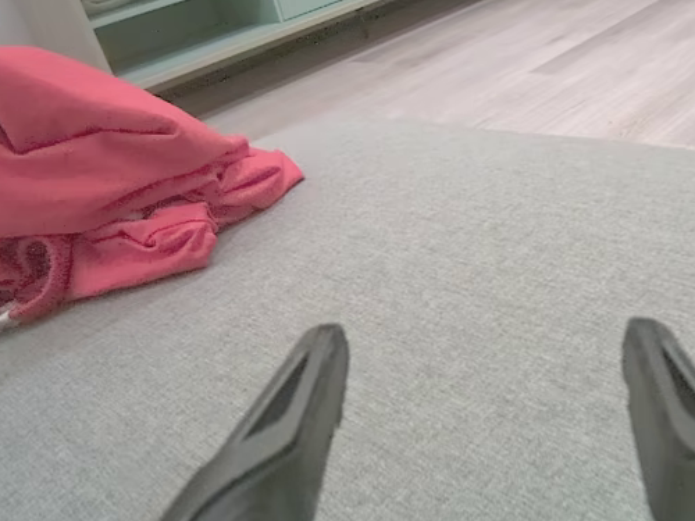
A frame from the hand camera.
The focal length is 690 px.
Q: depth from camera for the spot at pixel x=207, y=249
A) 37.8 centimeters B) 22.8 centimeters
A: A
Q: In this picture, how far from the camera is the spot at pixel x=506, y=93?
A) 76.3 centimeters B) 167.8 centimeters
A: B
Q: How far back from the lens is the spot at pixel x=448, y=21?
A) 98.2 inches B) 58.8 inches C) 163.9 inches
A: A
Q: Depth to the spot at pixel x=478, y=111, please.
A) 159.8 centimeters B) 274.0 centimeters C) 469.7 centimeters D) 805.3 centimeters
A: A
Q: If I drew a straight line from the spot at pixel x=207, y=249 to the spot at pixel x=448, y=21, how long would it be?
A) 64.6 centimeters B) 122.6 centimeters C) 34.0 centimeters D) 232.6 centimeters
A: D
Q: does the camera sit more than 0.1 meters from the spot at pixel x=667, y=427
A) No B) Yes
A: A
